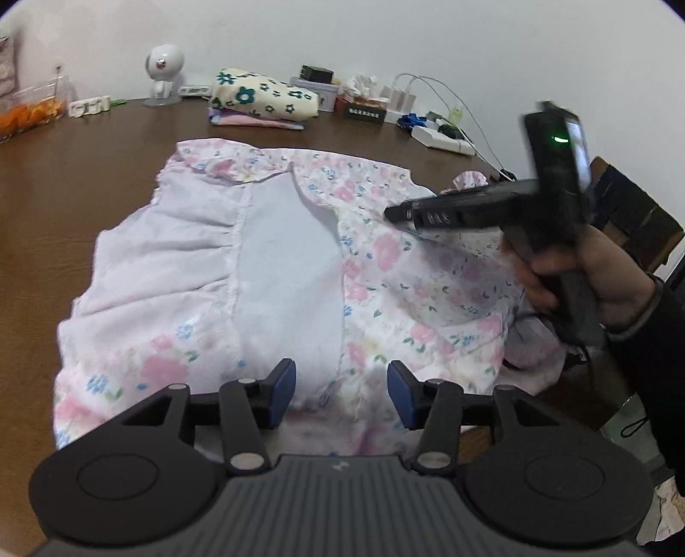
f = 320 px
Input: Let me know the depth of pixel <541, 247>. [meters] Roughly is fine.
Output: About 0.19 m.
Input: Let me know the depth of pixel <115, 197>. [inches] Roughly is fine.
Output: Maybe 10 in.
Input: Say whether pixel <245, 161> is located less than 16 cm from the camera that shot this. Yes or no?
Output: no
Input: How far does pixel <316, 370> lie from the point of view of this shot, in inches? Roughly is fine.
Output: The camera is 7 in from pixel <316, 370>.
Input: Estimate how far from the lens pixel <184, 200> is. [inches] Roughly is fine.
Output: It's about 10 in away.
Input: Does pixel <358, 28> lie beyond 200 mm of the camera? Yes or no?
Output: yes
